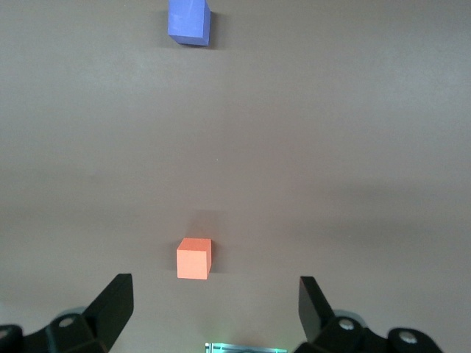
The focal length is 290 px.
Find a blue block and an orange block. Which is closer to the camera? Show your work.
Blue block: pixel (188, 15), depth ≈ 46.7 cm
Orange block: pixel (193, 251), depth ≈ 56.8 cm
Comparison: 46.7 < 56.8
Closer to the camera: blue block
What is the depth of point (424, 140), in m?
0.551
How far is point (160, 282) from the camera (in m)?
0.653
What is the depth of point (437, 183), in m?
0.568
